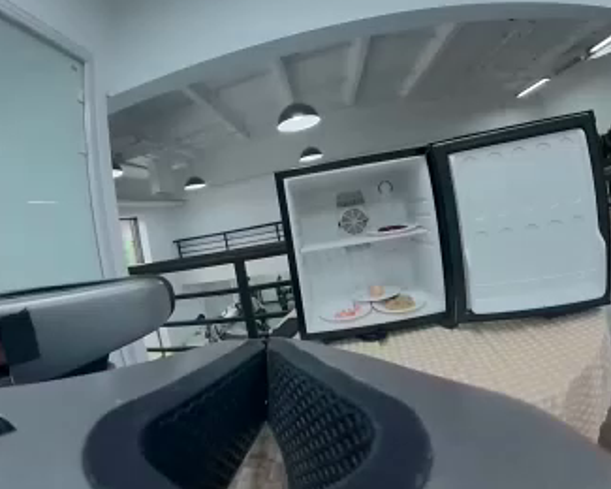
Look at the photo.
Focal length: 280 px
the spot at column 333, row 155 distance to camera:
447 cm
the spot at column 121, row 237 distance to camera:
159 cm
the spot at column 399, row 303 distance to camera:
81 cm
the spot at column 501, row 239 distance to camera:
63 cm
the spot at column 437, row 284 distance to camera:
78 cm
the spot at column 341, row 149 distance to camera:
446 cm
